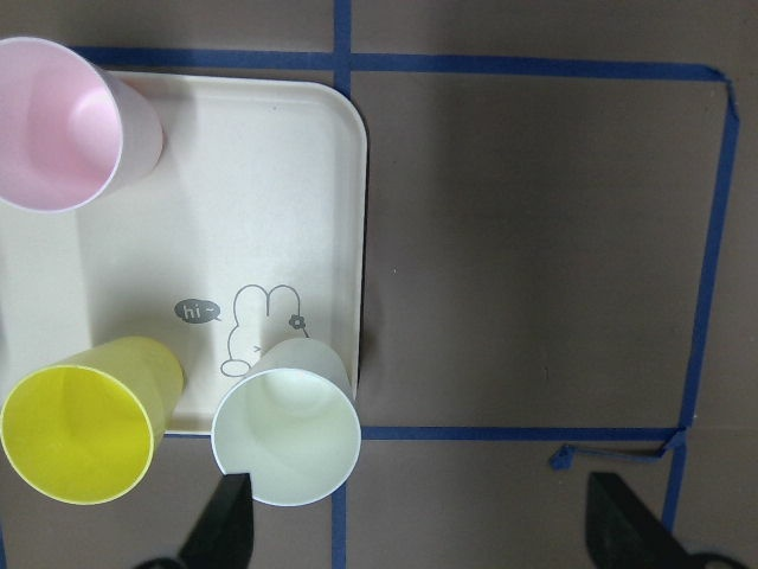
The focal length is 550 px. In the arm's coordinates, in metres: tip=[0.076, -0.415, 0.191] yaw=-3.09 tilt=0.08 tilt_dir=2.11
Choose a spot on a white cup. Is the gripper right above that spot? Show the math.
White cup: at (286, 427)
Where the gripper would land: (391, 318)
Error right in the picture ≈ -0.068 m
Error up in the picture ≈ -0.063 m
Picture right, in the arm's axes = (cos(yaw), sin(yaw)) = (cos(-3.09), sin(-3.09)) = (-0.999, -0.052)
Picture up, in the arm's axes = (-sin(yaw), cos(yaw)) = (0.052, -0.999)
Move = error right × picture right + error up × picture up = -0.068 × (-0.999, -0.052) + (-0.063) × (0.052, -0.999) = (0.065, 0.066) m
Target = tip + move = (0.076, -0.415) + (0.065, 0.066) = (0.141, -0.349) m
Distance to move = √(0.065² + 0.066²) = 0.093 m
Lined up (within 0.02 m)? 0.093 ≥ 0.02, so no
